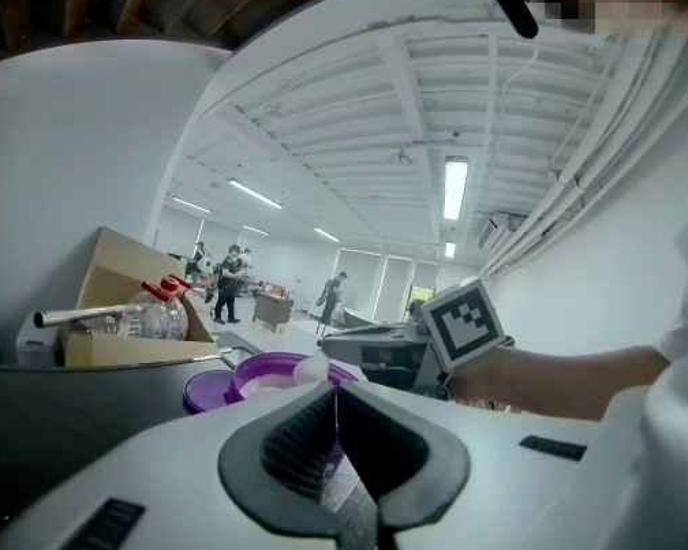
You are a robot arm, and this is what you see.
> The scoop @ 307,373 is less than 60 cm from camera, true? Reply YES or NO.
YES.
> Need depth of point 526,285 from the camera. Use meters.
2.693 m.
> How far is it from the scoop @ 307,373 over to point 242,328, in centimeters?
433.9 cm.
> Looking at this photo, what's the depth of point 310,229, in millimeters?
4706 mm.
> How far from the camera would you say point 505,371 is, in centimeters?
17.3 cm.
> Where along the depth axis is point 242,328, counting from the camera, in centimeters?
393.8 cm.
